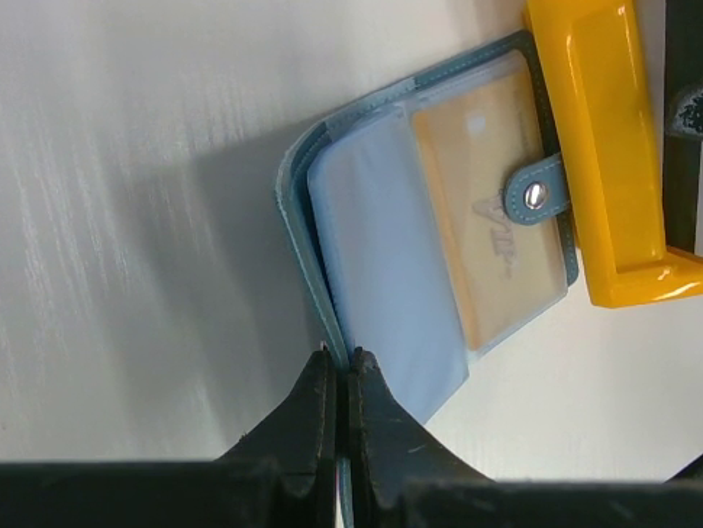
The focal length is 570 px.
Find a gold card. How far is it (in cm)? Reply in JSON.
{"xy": [474, 137], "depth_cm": 18.7}
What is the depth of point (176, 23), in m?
0.137
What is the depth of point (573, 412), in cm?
26.5
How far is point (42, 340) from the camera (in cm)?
13.2
